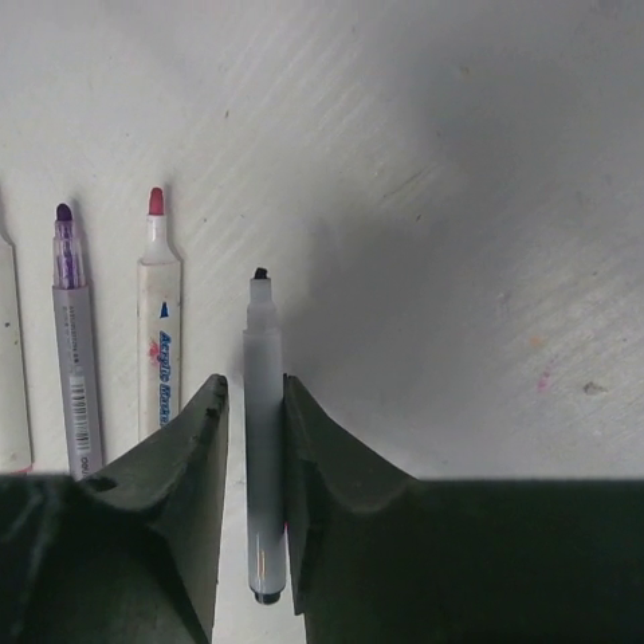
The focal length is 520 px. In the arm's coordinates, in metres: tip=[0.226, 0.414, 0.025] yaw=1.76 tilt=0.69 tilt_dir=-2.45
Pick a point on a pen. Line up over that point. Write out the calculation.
Pen: pixel (71, 291)
Where the gripper would land: (254, 387)
Error right in the image ≈ -0.060 m
Error up in the image ≈ 0.023 m
Image right, in the arm's axes = (cos(yaw), sin(yaw)) = (cos(1.76), sin(1.76)) = (-0.188, 0.982)
Image up, in the arm's axes = (-sin(yaw), cos(yaw)) = (-0.982, -0.188)
Move = error right × image right + error up × image up = -0.060 × (-0.188, 0.982) + 0.023 × (-0.982, -0.188) = (-0.011, -0.063) m
New position = tip + move = (0.226, 0.414) + (-0.011, -0.063) = (0.215, 0.351) m
Distance to move = √((-0.011)² + (-0.063)²) = 0.064 m
Already lined up (within 0.02 m)? 0.064 ≥ 0.02, so no
